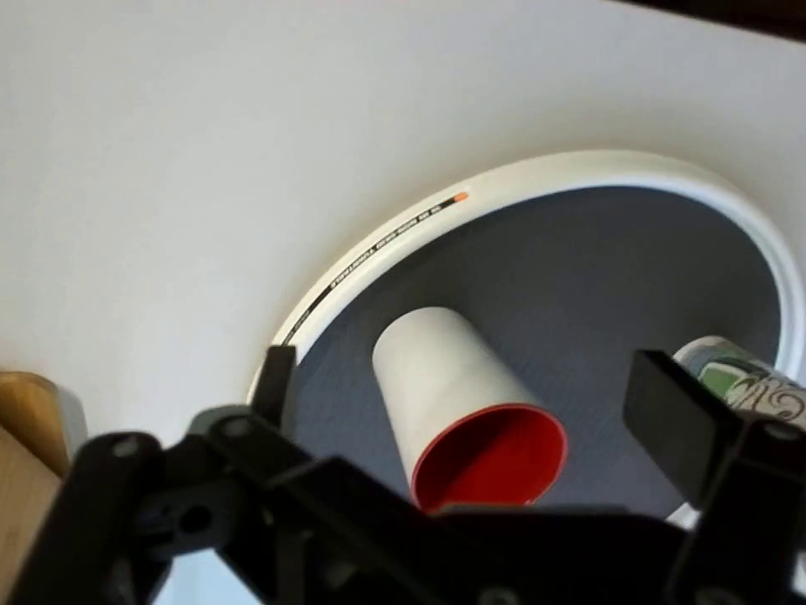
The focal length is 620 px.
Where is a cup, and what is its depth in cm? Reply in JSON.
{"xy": [480, 439], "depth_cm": 37.0}
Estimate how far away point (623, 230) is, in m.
0.40
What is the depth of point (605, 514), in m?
0.10
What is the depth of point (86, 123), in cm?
31.3
